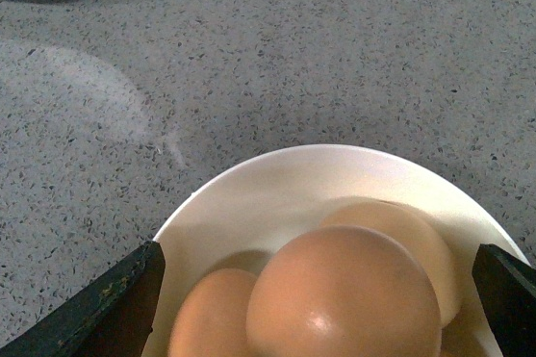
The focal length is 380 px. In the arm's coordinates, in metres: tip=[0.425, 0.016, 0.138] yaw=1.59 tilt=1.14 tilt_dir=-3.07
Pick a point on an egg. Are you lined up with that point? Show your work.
Egg: at (344, 310)
Spot straight below the gripper: (310, 254)
Offset right in the image ≈ 0.007 m
Offset up in the image ≈ -0.019 m
Image right, in the arm's axes = (cos(yaw), sin(yaw)) = (cos(1.59), sin(1.59)) = (-0.019, 1.000)
Image up, in the arm's axes = (-sin(yaw), cos(yaw)) = (-1.000, -0.019)
Move = offset right × image right + offset up × image up = 0.007 × (-0.019, 1.000) + (-0.019) × (-1.000, -0.019) = (0.019, 0.007) m
Target = tip + move = (0.425, 0.016) + (0.019, 0.007) = (0.444, 0.023) m
Length of the move = √(0.019² + 0.007²) = 0.02025 m
Lined up (within 0.02 m)? 0.02025 ≥ 0.02, so no
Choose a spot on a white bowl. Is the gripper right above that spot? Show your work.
White bowl: at (275, 196)
Spot straight below the gripper: (310, 254)
Offset right in the image ≈ -0.011 m
Offset up in the image ≈ 0.031 m
Image right, in the arm's axes = (cos(yaw), sin(yaw)) = (cos(1.59), sin(1.59)) = (-0.019, 1.000)
Image up, in the arm's axes = (-sin(yaw), cos(yaw)) = (-1.000, -0.019)
Move = offset right × image right + offset up × image up = -0.011 × (-0.019, 1.000) + 0.031 × (-1.000, -0.019) = (-0.031, -0.012) m
Target = tip + move = (0.425, 0.016) + (-0.031, -0.012) = (0.394, 0.004) m
Length of the move = √((-0.031)² + (-0.012)²) = 0.033 m
Lined up (within 0.02 m)? 0.033 ≥ 0.02, so no
